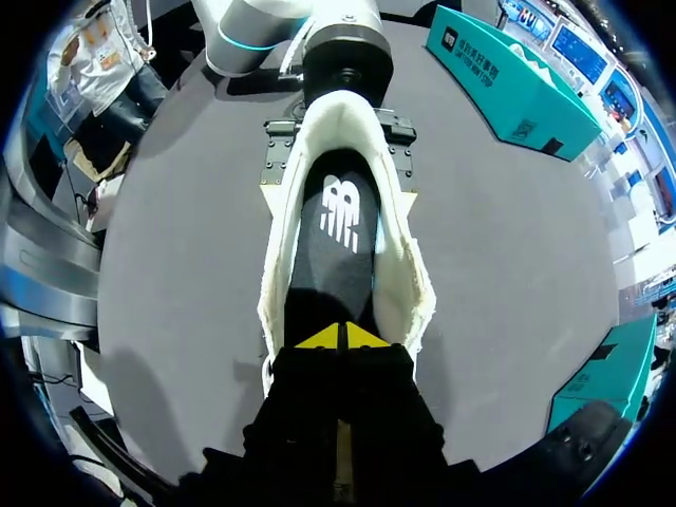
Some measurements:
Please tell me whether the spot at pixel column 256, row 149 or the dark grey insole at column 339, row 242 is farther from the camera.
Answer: The spot at pixel column 256, row 149, I'd say.
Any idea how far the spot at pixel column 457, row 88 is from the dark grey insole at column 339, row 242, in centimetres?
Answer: That's roughly 40.4cm.
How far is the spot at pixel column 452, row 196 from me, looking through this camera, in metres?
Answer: It's 0.224m away.
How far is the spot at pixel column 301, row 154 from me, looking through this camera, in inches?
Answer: Around 4.7in.
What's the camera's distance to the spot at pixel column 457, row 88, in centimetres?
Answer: The spot at pixel column 457, row 88 sits about 31.1cm away.
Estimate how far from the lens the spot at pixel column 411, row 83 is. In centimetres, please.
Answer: Looks like 29.9cm.
